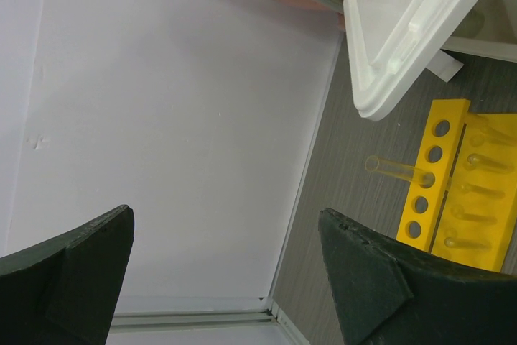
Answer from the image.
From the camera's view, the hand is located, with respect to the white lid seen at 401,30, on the left.
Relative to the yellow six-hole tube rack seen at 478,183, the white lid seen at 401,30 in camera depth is closer.
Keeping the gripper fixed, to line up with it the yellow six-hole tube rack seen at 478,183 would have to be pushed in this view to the left.
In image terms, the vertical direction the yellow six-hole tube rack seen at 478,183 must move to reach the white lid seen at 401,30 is up.
